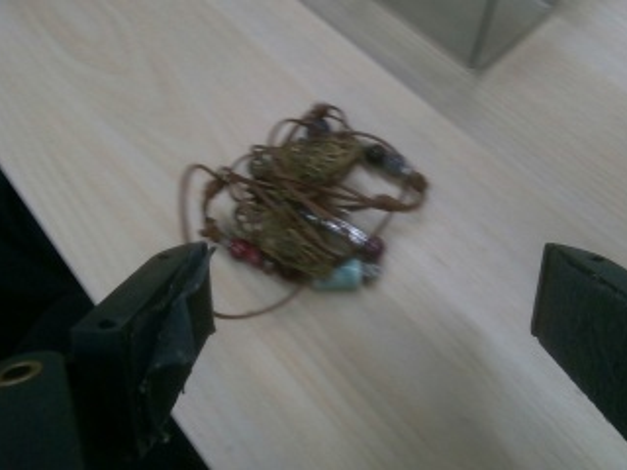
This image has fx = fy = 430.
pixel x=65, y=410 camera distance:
5 cm
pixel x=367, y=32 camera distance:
17 cm
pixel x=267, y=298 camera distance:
14 cm
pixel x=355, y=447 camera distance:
13 cm
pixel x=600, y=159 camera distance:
14 cm
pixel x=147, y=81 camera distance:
18 cm
